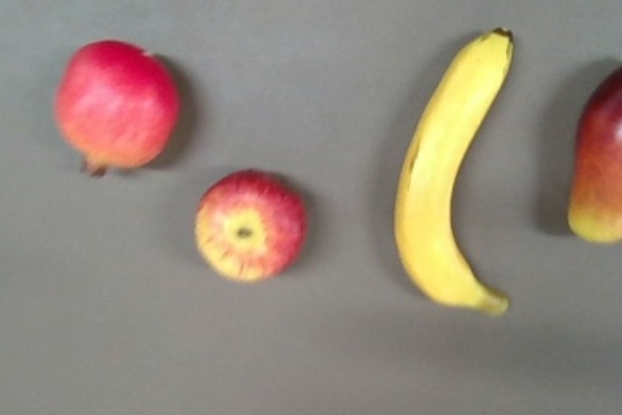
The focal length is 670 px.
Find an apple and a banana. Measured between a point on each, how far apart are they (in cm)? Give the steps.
Apple: at (249, 222), depth: about 42.4 cm
Banana: at (434, 261), depth: about 45.2 cm
Offset in the image plane: about 12.4 cm
Depth offset = 45.2 - 42.4 = 2.8 cm
Total distance = sqrt(offset in the image plane^2 + depth offset^2) = sqrt(12.4^2 + 2.8^2) = 12.7 cm
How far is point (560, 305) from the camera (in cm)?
49.1
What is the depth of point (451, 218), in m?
0.48
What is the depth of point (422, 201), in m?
0.44
